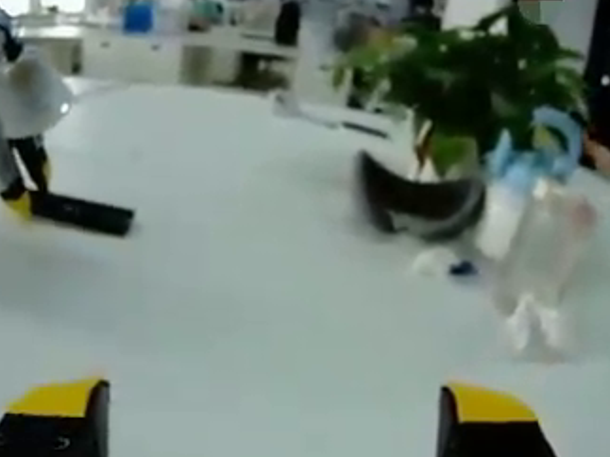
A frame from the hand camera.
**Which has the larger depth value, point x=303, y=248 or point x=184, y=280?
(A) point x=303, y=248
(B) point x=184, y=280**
(A) point x=303, y=248

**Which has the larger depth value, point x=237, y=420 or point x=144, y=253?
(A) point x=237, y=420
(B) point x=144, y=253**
(B) point x=144, y=253

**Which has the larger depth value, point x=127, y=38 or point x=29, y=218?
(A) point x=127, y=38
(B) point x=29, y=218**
(A) point x=127, y=38

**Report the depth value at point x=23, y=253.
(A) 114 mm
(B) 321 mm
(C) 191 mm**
(B) 321 mm

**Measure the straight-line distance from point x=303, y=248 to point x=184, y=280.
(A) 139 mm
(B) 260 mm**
(A) 139 mm

